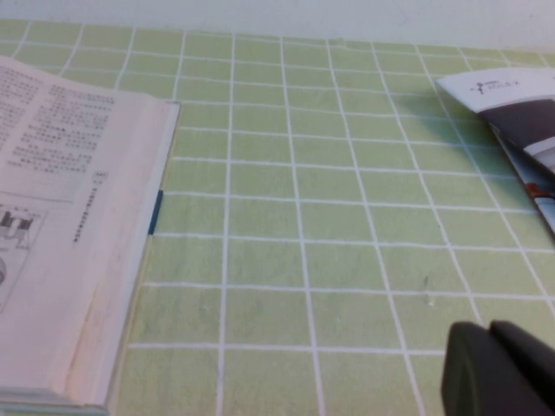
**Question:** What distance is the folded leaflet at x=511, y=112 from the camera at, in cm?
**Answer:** Somewhere near 45.8 centimetres.

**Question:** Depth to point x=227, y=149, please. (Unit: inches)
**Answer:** About 16.5 inches from the camera.

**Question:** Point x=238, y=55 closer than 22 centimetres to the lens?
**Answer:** no

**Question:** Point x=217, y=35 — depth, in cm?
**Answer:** About 55.9 centimetres.

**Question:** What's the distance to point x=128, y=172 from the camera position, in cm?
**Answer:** The camera is 38.1 centimetres from point x=128, y=172.

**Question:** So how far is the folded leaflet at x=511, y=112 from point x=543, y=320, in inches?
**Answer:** Estimated: 8.0 inches.

